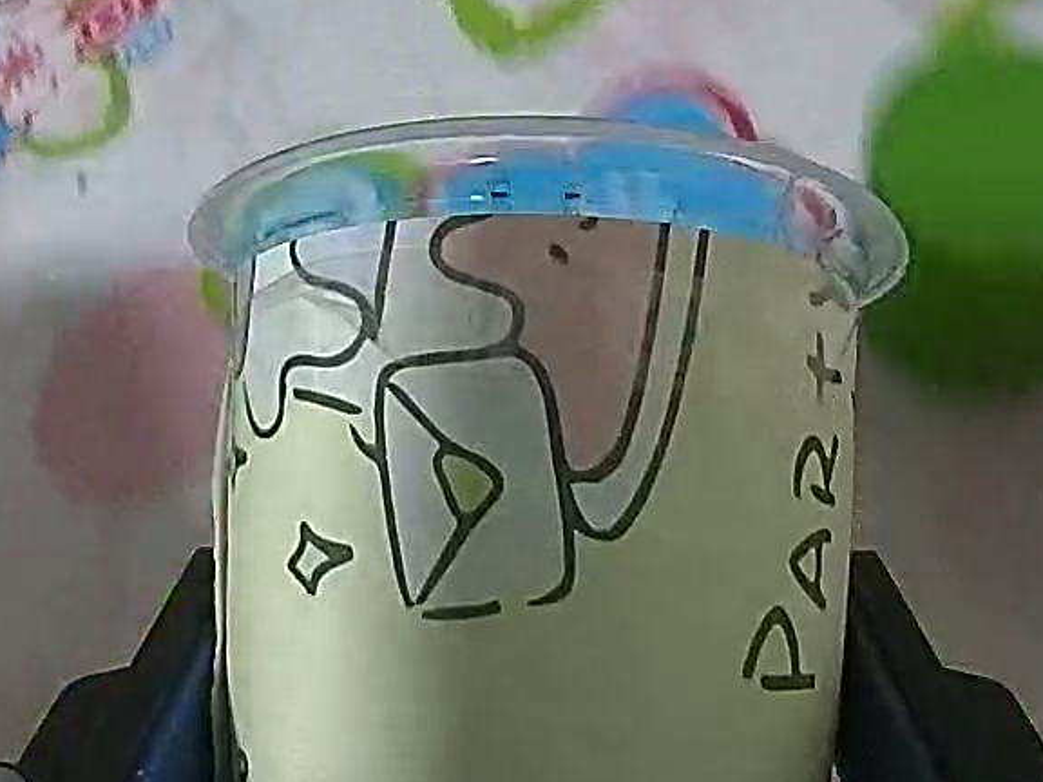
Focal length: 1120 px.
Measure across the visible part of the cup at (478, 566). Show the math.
Physical size ≈ 5.5 cm
Edge pixels: (220, 566), (846, 566)
Apparent size = 846 − 220 = 626 px
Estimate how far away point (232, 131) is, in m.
0.269
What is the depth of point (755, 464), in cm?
8.7
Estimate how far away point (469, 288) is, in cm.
8.6
